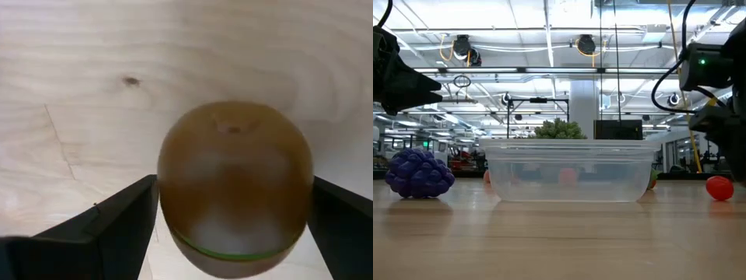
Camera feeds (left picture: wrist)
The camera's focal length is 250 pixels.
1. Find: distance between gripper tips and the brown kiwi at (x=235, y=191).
0.033 metres
